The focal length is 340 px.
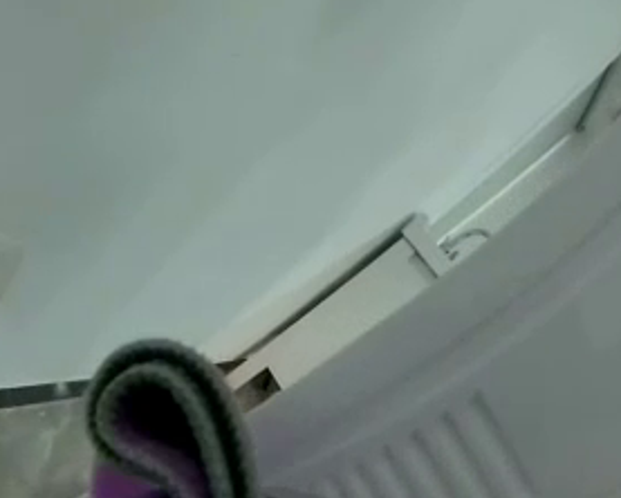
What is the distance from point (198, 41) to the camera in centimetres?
24.9

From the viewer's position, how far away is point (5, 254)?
0.796 feet

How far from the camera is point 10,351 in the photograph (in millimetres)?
324

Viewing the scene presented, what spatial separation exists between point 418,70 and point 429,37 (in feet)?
0.166

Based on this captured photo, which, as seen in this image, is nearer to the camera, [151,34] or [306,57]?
[151,34]

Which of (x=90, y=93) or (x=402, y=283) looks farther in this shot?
(x=402, y=283)

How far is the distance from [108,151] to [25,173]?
73 millimetres

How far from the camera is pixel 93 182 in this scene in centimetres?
27.0

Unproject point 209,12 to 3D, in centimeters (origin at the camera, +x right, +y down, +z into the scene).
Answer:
(-6.7, -18.6, 23.8)

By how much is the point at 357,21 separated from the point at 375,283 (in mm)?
683

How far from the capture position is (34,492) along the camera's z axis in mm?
343

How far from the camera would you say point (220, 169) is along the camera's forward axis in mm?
374

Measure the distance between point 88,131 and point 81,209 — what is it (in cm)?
8.5

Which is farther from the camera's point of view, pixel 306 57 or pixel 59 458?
pixel 59 458

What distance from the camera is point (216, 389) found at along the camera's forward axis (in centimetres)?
7.6

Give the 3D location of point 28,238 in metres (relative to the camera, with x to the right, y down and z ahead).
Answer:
(-0.262, -0.022, 0.253)

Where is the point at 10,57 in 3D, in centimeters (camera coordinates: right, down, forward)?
(-17.9, -13.7, 15.7)

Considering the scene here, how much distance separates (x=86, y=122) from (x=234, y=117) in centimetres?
14.4

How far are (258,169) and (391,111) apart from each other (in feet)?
0.729

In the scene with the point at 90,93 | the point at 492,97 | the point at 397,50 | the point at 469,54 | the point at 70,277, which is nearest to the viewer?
the point at 90,93

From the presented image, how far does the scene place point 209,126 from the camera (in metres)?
0.321

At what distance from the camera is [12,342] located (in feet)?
1.044

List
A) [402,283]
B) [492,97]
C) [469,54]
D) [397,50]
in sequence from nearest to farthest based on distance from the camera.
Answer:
[397,50] → [469,54] → [492,97] → [402,283]
